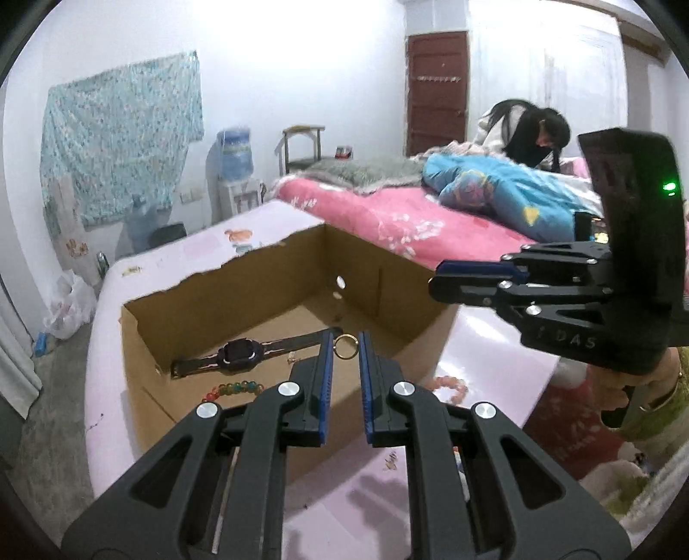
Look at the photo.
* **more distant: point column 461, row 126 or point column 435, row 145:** point column 435, row 145
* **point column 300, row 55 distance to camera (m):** 1.69
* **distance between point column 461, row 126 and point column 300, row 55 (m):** 1.76
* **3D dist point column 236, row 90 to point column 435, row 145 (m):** 2.17
